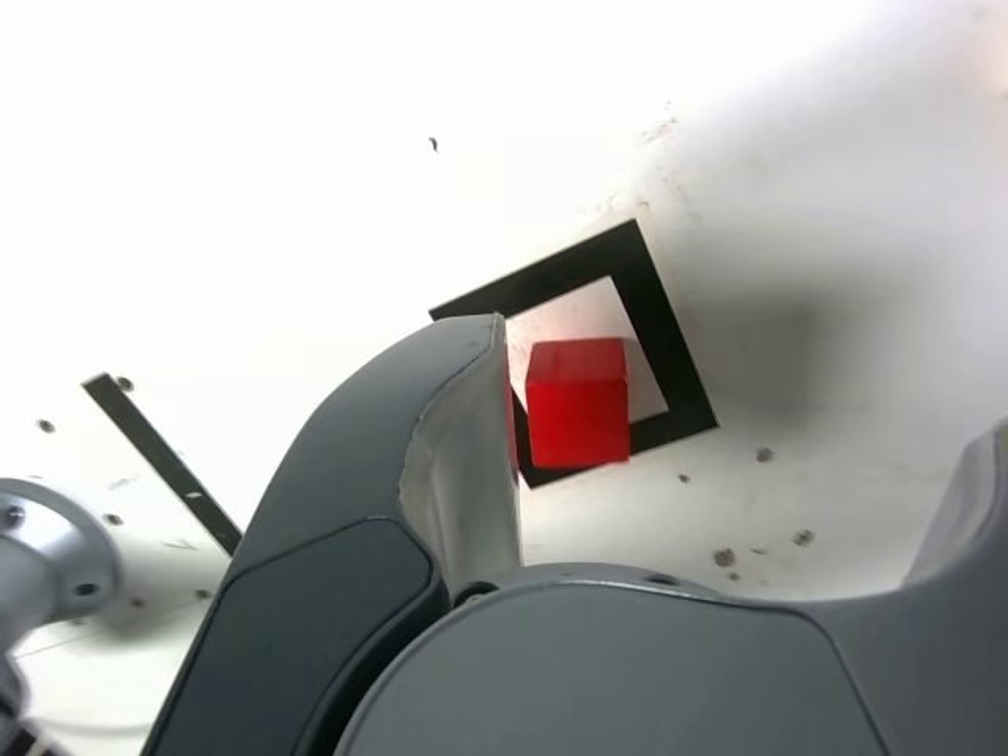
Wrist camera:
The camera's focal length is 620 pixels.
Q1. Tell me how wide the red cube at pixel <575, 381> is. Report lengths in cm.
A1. 3.9 centimetres

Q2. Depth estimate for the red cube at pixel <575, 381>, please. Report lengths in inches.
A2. 9.5 inches

